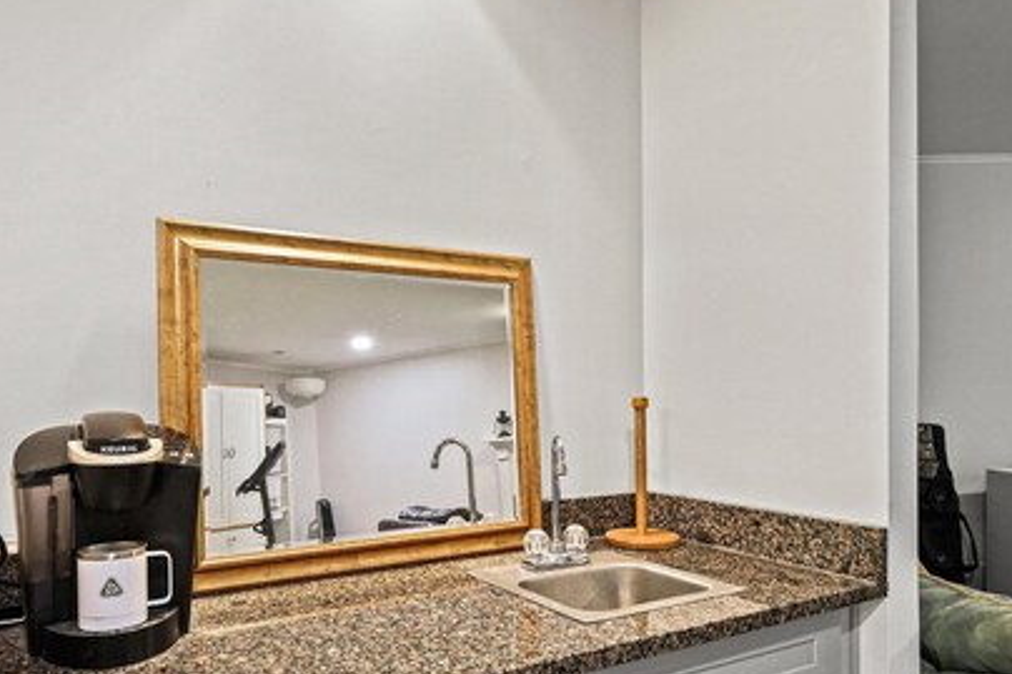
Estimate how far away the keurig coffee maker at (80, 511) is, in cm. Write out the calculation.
Edge pixels: (103, 411), (103, 670)
Physical size ≈ 37.7 cm
Size in the image = 670 - 411 = 259 px
Focal length ≈ 710 px
Depth = focal length · physical size / size in the image = 710 · 37.7 / 259 = 103.3 cm
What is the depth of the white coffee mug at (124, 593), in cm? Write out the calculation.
Edge pixels: (76, 587), (173, 587)
Physical size ≈ 13.9 cm
Size in the image = 173 - 76 = 97 px
Depth = focal length · physical size / size in the image = 710 · 13.9 / 97 = 101.7 cm
